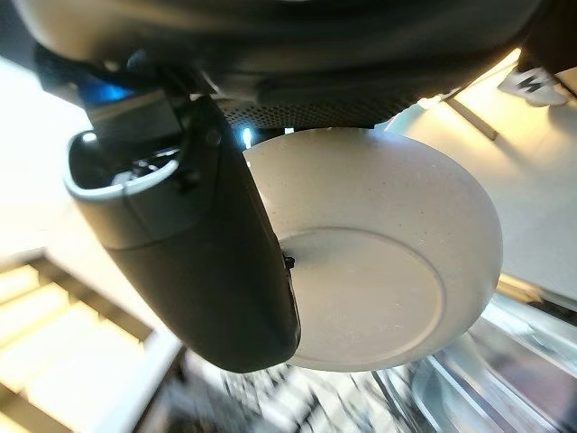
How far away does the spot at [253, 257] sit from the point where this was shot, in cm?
6.4 cm or so.
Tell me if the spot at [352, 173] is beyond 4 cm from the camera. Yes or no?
yes
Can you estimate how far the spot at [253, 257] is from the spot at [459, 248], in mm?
About 86 mm, straight-line.
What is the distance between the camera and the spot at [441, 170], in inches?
3.8 in, roughly.
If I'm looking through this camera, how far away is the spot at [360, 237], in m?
Around 0.101 m.
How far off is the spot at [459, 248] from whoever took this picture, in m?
Maybe 0.106 m.
